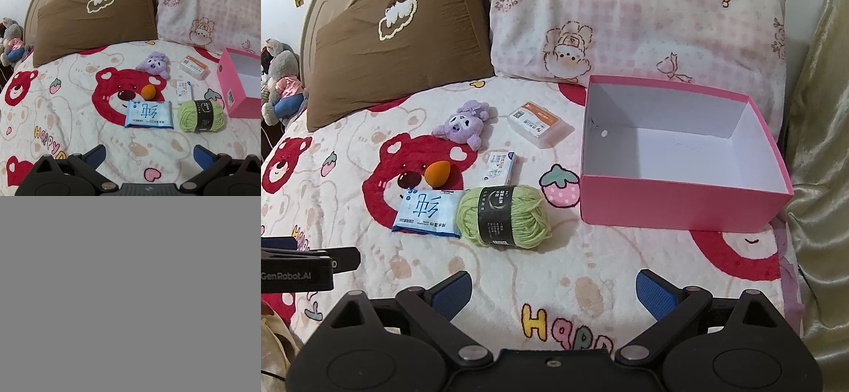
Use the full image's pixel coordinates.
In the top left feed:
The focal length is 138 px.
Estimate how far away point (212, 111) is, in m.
0.300
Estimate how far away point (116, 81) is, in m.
0.431
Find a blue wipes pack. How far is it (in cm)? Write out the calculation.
Pixel: (149, 114)
Endpoints: (126, 114), (172, 115)
Size in pixels = √((172 - 126)² + (115 - 114)²) = 46 px
Real size ≈ 12.5 cm
Depth = focal length · real size / size in pixels = 138 · 12.5 / 46 = 37.5 cm
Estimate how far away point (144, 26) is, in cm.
47.8
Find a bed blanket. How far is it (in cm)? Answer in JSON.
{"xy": [73, 114], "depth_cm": 37.4}
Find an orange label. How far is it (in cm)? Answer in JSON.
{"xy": [194, 67], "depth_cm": 42.0}
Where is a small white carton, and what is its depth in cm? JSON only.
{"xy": [184, 90], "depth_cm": 39.4}
